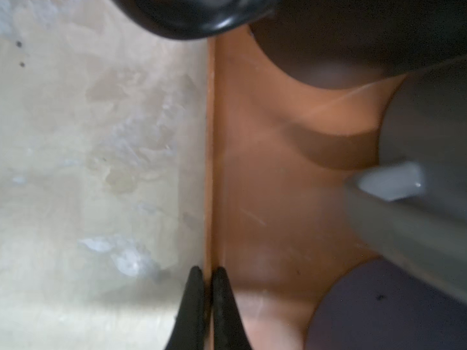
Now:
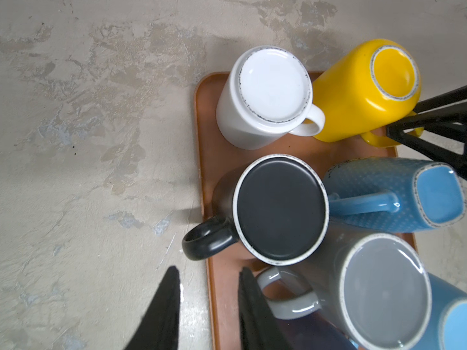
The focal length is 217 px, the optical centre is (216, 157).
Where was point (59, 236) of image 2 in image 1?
out of view
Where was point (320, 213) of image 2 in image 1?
moved
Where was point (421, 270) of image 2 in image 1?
out of view
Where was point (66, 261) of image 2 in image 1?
out of view
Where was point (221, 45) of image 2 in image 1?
out of view
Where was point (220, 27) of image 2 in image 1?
out of view
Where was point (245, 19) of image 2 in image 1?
out of view
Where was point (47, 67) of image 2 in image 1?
out of view
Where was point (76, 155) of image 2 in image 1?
[25, 70]
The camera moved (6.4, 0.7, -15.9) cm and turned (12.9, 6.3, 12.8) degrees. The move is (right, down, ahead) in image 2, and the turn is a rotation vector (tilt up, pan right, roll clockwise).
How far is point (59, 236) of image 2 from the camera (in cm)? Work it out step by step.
Same point in image 1: out of view, so can't triangulate
Depth ≈ 22.9 cm
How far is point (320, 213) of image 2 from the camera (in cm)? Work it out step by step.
Same point in image 1: it moved, so can't triangulate
Depth ≈ 17.1 cm
